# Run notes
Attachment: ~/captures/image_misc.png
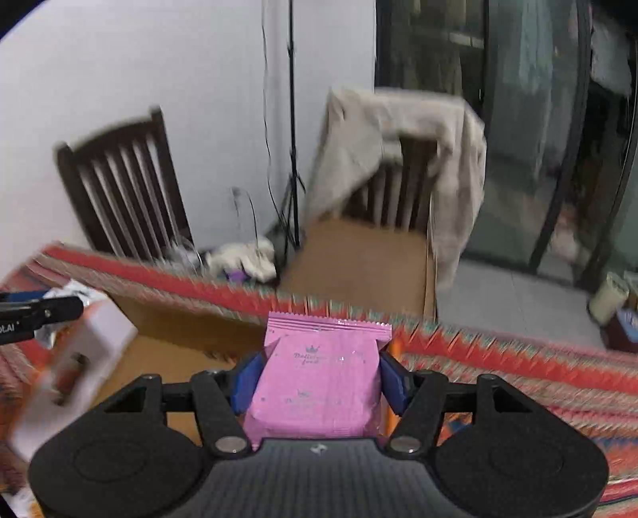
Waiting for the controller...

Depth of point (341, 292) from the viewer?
74 cm
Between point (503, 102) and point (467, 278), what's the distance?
103 cm
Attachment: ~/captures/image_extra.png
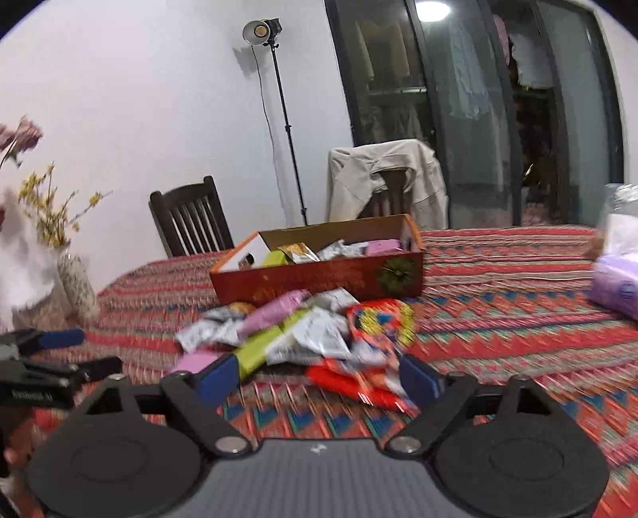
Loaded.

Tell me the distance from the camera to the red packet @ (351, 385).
26 cm
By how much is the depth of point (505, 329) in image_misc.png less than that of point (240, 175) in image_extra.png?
22 cm
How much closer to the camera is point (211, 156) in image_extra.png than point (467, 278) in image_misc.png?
30 cm
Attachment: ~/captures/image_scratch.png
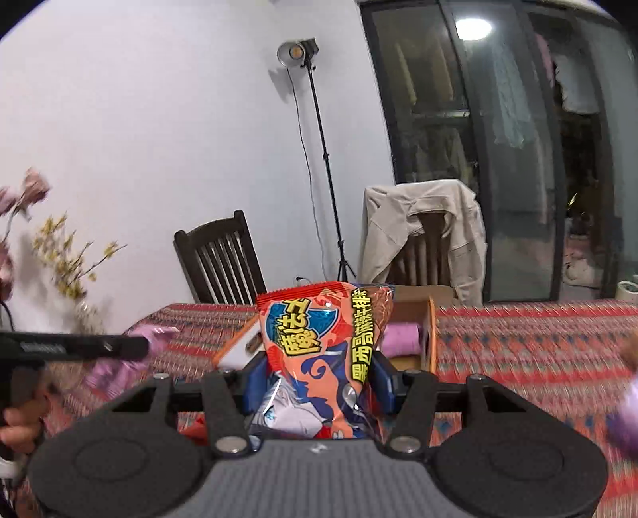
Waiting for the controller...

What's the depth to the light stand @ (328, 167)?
171 cm
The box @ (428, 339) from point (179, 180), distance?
99 cm
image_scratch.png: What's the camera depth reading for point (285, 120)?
156 cm
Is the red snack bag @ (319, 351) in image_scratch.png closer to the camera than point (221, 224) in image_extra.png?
yes
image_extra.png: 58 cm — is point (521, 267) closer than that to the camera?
yes
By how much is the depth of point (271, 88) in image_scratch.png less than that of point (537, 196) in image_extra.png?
126 cm
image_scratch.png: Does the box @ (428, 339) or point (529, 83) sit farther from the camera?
point (529, 83)
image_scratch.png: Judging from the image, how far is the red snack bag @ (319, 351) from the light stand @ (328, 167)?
176 cm
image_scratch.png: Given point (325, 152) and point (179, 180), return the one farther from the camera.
point (325, 152)
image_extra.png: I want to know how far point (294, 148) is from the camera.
176 cm
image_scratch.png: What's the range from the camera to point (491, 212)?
166 cm
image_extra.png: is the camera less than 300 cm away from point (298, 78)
yes
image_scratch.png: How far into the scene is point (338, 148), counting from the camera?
170 cm
